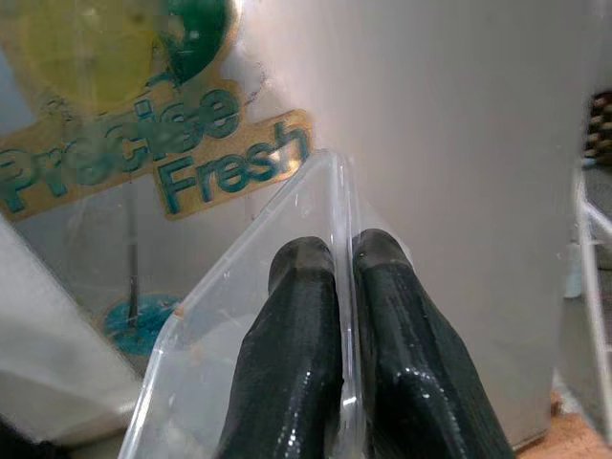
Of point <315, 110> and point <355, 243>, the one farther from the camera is point <315, 110>.
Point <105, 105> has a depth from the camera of 226mm.
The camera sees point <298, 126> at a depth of 250mm.
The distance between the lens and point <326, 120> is 252mm.
